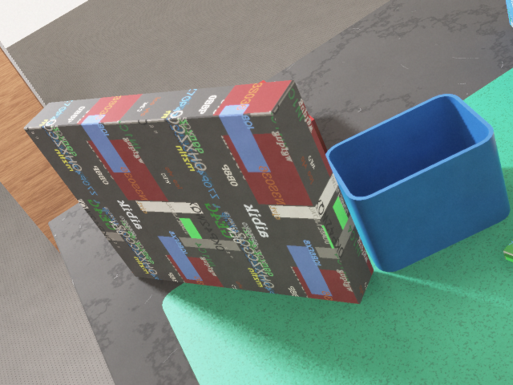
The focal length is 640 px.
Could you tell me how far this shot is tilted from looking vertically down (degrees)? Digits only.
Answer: 55
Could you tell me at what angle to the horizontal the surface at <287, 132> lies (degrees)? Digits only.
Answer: 90
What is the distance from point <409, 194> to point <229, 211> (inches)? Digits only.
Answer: 5.3
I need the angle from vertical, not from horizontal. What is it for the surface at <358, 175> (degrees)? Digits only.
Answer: 0
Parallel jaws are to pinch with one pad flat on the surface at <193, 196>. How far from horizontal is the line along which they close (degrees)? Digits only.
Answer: 0
